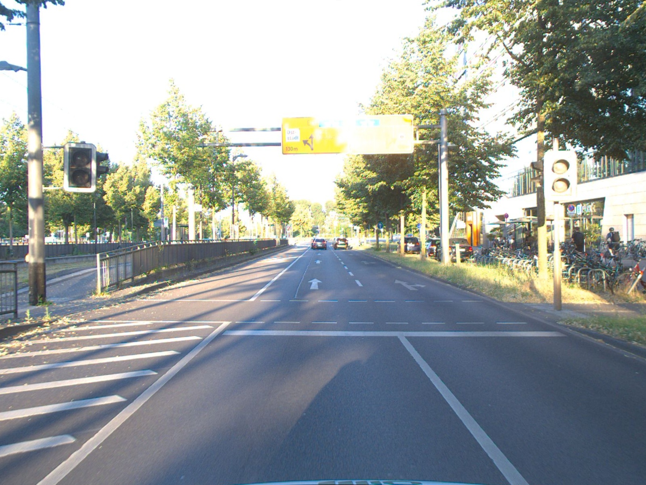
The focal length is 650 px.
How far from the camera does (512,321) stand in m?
11.8

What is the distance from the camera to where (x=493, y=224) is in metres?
70.6

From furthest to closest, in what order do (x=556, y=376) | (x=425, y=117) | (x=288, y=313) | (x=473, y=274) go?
(x=425, y=117)
(x=473, y=274)
(x=288, y=313)
(x=556, y=376)

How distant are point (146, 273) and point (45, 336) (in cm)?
1041

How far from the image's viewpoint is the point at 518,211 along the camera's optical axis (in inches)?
2433

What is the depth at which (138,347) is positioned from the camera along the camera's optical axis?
902 centimetres

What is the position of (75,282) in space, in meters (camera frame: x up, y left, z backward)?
(-1.08, 7.04, -18.67)

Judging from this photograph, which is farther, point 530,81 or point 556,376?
point 530,81

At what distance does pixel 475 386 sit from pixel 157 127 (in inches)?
858

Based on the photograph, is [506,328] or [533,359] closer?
[533,359]

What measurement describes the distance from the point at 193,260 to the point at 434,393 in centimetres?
2212

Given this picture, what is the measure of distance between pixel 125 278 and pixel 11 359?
10127 mm

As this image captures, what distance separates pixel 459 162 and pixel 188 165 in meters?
16.6

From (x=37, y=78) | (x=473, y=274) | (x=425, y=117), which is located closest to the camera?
(x=37, y=78)

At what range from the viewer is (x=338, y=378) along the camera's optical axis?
7062 millimetres

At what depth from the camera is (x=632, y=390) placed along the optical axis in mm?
6668

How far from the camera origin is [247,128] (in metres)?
31.7

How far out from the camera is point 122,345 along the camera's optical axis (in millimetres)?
9203

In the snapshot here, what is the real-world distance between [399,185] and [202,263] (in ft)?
62.1

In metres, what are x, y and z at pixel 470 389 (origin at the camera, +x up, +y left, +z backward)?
(-1.43, -1.51, -6.63)

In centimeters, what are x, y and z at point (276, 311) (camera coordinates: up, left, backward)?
(-135, 96, -1343)

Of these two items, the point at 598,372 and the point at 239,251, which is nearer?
the point at 598,372

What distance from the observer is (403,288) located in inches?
761
